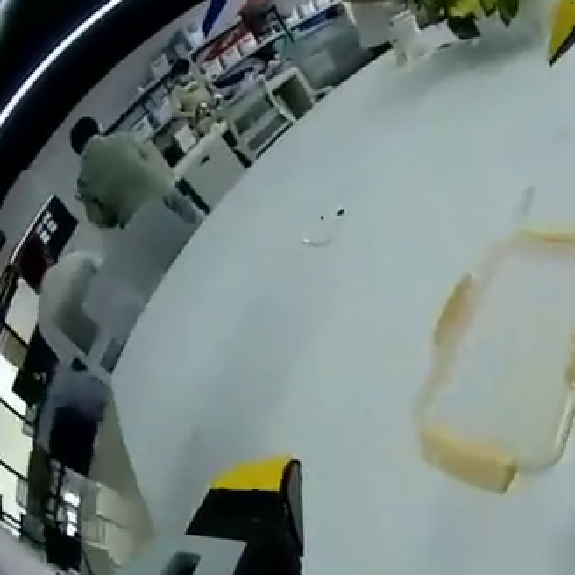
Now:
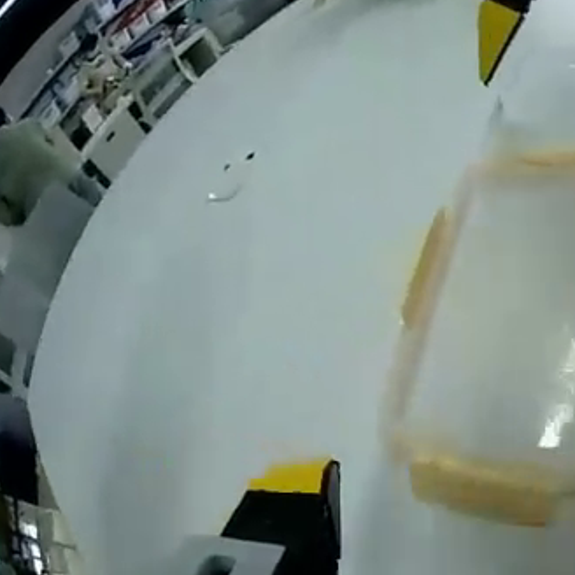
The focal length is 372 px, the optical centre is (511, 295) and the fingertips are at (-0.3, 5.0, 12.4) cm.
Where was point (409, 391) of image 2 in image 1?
[430, 402]
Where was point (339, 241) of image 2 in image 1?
[405, 287]
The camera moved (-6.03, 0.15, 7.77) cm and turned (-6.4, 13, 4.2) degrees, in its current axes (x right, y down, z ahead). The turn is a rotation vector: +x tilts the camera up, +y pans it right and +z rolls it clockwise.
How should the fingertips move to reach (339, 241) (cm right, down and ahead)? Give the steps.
Same point in image 1: (405, 287)
Lens distortion: too large to triangulate
Depth by eye ≈ 22.5 cm
Right of the camera ≈ -11.3 cm
Down from the camera ≈ -3.6 cm
Offset = (right, down, depth) - fingertips = (-11.3, -3.6, 22.5) - (-0.3, 5.0, 12.4) = (-11.0, -8.6, 10.1) cm
Between the fingers? no
